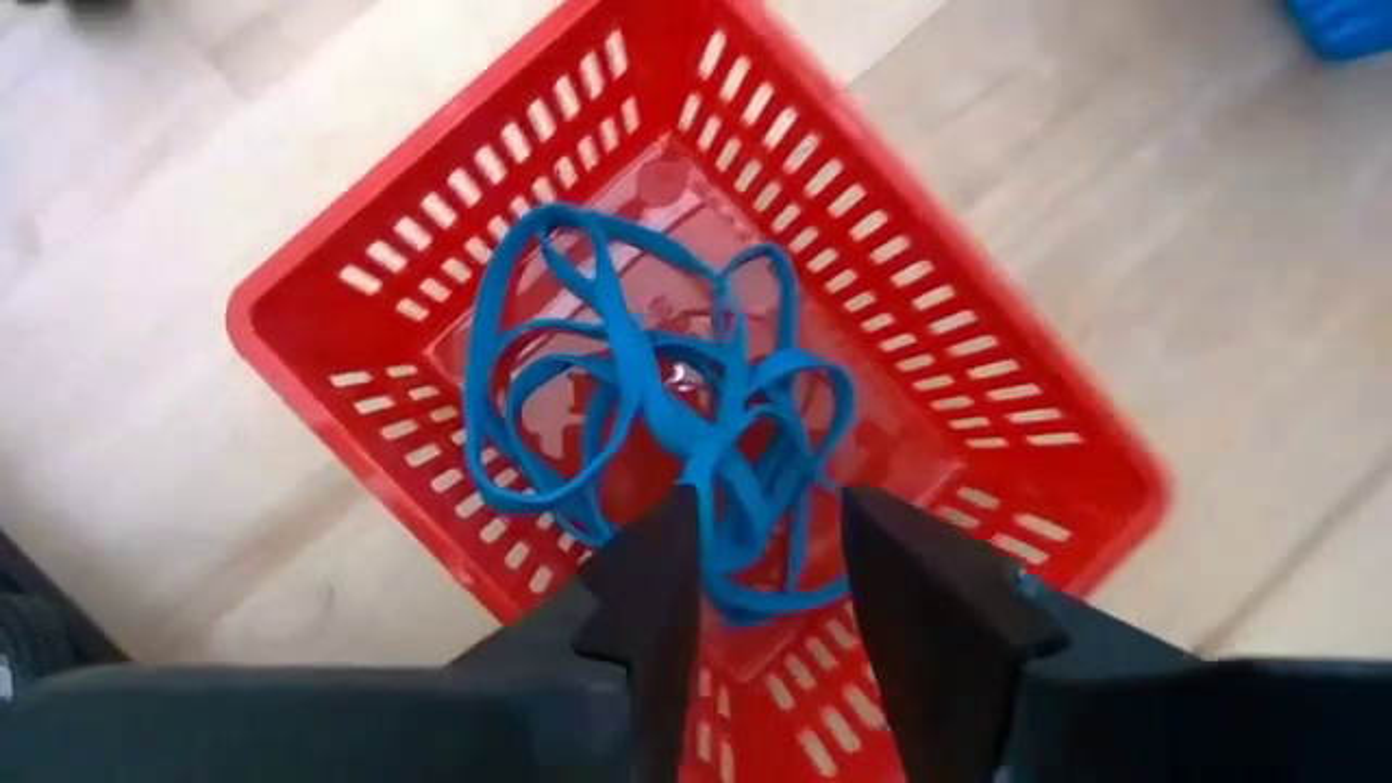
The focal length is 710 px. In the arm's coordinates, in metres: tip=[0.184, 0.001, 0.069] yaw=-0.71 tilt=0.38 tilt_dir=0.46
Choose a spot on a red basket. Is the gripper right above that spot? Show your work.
Red basket: at (958, 305)
Going straight down, the gripper lands at: (711, 482)
Offset right in the image ≈ 0.049 m
Offset up in the image ≈ 0.038 m
Image right, in the arm's axes = (cos(yaw), sin(yaw)) = (cos(-0.71), sin(-0.71)) = (0.758, -0.652)
Image up, in the arm's axes = (-sin(yaw), cos(yaw)) = (0.652, 0.758)
Move = offset right × image right + offset up × image up = 0.049 × (0.758, -0.652) + 0.038 × (0.652, 0.758) = (0.062, -0.003) m
New position = tip + move = (0.184, 0.001) + (0.062, -0.003) = (0.246, -0.002) m
Distance to move = √(0.062² + (-0.003)²) = 0.062 m
Lined up (within 0.02 m)? 0.062 ≥ 0.02, so no
